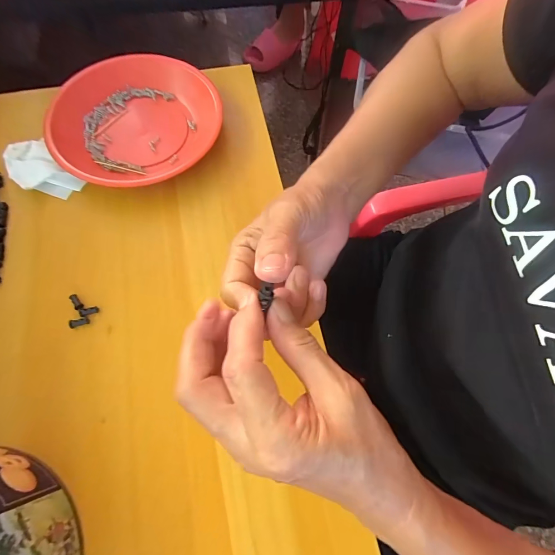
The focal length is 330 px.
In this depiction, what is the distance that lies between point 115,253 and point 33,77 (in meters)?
1.038

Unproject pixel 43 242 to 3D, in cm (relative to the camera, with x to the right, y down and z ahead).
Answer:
(-24.5, -3.7, 34.7)

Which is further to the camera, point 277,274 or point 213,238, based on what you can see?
point 213,238

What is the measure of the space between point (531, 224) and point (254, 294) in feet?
0.510

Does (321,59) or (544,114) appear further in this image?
(321,59)

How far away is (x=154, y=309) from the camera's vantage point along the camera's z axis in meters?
0.318

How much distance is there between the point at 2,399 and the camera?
0.288 metres

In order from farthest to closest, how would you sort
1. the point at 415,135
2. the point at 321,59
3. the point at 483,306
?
the point at 321,59, the point at 415,135, the point at 483,306

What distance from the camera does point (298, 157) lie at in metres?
1.058

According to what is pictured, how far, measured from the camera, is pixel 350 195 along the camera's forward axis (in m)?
0.273

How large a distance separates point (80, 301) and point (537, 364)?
1.191 feet

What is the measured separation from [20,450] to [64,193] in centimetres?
25.7

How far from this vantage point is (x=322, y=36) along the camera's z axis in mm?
1030

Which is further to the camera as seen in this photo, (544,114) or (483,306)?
(483,306)

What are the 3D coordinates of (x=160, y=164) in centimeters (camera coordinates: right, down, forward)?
(-13.7, -13.2, 38.8)

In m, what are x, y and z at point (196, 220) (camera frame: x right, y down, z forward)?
(-0.087, -0.061, 0.358)

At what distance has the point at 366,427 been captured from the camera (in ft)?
0.549

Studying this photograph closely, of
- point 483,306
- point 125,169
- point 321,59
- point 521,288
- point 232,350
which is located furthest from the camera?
point 321,59

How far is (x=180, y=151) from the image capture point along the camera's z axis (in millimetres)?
393

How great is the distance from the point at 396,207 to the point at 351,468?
13.79 inches

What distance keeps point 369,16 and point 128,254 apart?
0.583 metres

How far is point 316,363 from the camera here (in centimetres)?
17.6

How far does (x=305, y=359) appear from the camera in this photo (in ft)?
0.580
